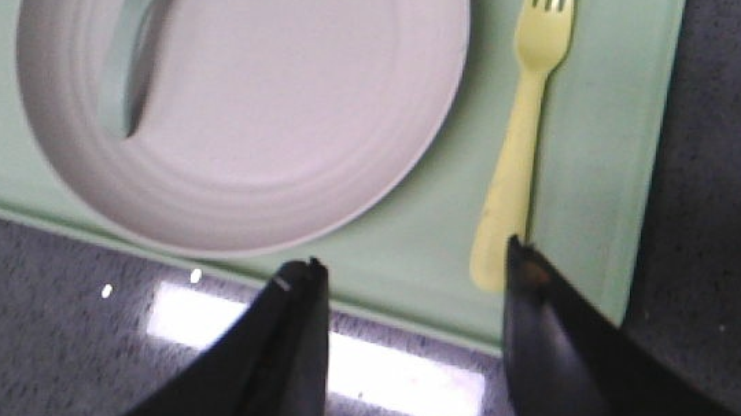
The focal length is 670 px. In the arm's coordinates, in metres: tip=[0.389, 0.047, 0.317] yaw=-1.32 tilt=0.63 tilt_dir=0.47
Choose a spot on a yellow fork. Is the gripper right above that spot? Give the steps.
Yellow fork: pixel (542, 40)
Where the gripper would land: (485, 301)
Offset right in the image ≈ 0.033 m
Offset up in the image ≈ 0.117 m
Image right, in the arm's axes = (cos(yaw), sin(yaw)) = (cos(-1.32), sin(-1.32)) = (0.248, -0.969)
Image up, in the arm's axes = (-sin(yaw), cos(yaw)) = (0.969, 0.248)
Move = offset right * image right + offset up * image up = 0.033 * (0.248, -0.969) + 0.117 * (0.969, 0.248) = (0.122, -0.003) m
Target = tip + move = (0.389, 0.047) + (0.122, -0.003) = (0.511, 0.044) m
Length of the move = sqrt(0.122^2 + (-0.003)^2) = 0.122 m
Lined up (within 0.02 m)? 0.122 >= 0.02, so no
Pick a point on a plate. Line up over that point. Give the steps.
Plate: pixel (313, 21)
Where the gripper would land: (485, 301)
Offset right in the image ≈ -0.079 m
Offset up in the image ≈ 0.138 m
Image right, in the arm's axes = (cos(yaw), sin(yaw)) = (cos(-1.32), sin(-1.32)) = (0.248, -0.969)
Image up, in the arm's axes = (-sin(yaw), cos(yaw)) = (0.969, 0.248)
Move = offset right * image right + offset up * image up = -0.079 * (0.248, -0.969) + 0.138 * (0.969, 0.248) = (0.114, 0.111) m
Target = tip + move = (0.389, 0.047) + (0.114, 0.111) = (0.503, 0.158) m
Length of the move = sqrt(0.114^2 + 0.111^2) = 0.159 m
Lined up already (within 0.02 m)? 0.159 >= 0.02, so no
